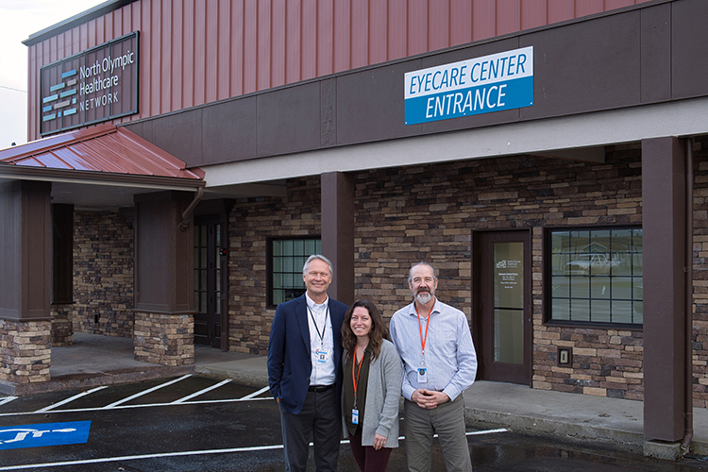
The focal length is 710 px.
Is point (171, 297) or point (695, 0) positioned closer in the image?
point (695, 0)

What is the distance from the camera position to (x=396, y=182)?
11.4 meters

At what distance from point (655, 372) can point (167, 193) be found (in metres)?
8.54

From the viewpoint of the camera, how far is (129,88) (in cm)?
1386

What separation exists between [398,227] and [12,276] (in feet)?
19.7

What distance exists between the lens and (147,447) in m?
7.36

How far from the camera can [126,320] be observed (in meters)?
16.9

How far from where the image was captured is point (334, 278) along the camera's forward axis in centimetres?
978

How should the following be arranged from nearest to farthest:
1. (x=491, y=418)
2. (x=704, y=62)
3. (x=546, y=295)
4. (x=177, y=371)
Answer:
(x=704, y=62), (x=491, y=418), (x=546, y=295), (x=177, y=371)

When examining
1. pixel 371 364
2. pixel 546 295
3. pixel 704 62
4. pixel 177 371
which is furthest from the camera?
pixel 177 371

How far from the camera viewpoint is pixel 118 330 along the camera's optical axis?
1709cm

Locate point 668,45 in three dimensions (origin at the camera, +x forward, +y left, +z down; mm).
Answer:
(6848, -3042, -1838)

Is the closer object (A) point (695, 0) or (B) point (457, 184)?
(A) point (695, 0)

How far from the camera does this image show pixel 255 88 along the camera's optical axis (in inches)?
448

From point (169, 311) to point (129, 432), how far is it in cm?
451

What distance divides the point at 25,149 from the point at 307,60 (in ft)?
15.8

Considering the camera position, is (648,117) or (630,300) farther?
(630,300)

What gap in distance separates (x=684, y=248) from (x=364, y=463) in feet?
13.6

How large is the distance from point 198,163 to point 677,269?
8137 millimetres

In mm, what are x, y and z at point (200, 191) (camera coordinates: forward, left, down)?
(12094, 2618, -765)

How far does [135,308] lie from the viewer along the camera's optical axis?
1308cm

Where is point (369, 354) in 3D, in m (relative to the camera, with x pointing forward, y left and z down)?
(4.55, -0.10, 0.76)

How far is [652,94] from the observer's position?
22.7 feet
